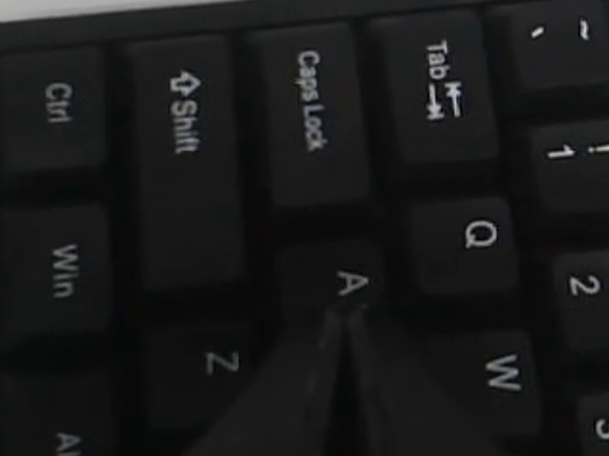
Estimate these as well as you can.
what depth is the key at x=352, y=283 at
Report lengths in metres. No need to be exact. 0.13m
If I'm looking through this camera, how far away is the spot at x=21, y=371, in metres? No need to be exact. 0.13m
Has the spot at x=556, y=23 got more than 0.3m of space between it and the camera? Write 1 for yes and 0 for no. 0
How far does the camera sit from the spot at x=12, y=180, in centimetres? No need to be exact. 14cm
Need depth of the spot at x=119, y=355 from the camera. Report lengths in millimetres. 132mm
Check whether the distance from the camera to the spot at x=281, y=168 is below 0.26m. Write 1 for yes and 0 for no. 1
